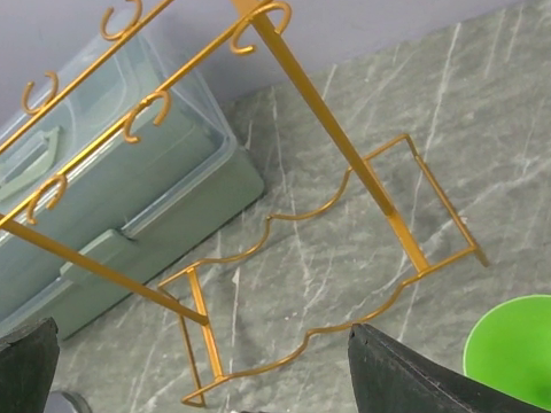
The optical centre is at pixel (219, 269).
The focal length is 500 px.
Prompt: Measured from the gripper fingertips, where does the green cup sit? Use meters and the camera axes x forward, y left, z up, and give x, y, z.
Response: (0.188, -0.232, -0.038)

